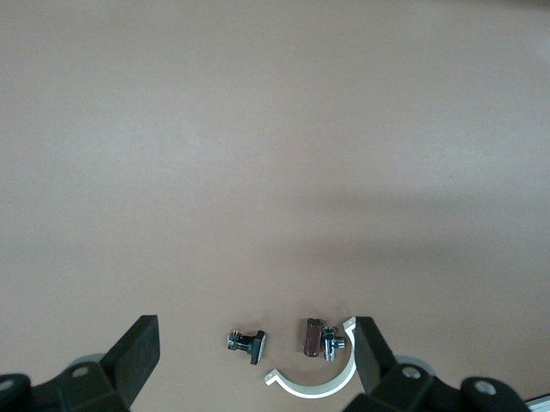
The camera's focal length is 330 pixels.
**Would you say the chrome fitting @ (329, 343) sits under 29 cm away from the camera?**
No

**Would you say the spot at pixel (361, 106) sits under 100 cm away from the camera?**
Yes

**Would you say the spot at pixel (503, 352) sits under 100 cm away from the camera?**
Yes

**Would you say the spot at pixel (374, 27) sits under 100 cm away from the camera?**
Yes

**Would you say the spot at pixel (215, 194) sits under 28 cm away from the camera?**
No

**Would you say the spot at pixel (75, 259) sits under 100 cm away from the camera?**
Yes

